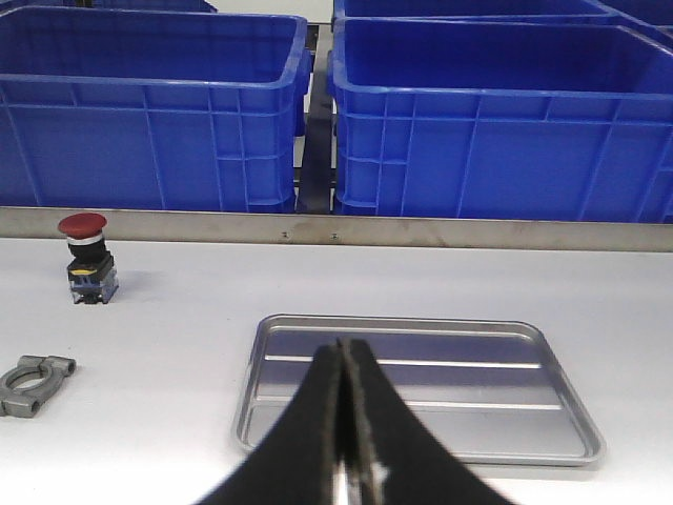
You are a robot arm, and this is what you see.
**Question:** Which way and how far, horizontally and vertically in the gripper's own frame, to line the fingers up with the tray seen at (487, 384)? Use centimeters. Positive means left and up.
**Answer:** -11.0, -16.5

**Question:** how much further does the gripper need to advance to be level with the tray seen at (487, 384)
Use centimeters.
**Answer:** 22.8

